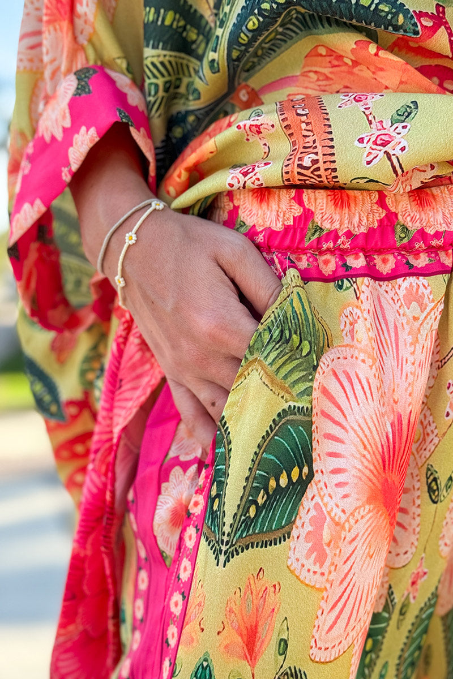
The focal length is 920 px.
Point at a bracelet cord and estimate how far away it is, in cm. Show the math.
Pixel: (131, 241)
Opposite edges: (119, 303), (154, 198)
Apparent size = √((154 − 119)² + (303 − 198)²) = 111 px
Physical size ≈ 6.2 cm
Distance = focal length × physical size / apparent size = 920 × 6.2 / 111 = 51.4 cm
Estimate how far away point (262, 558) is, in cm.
45.8
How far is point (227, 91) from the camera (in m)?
0.540
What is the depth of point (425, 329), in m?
0.493
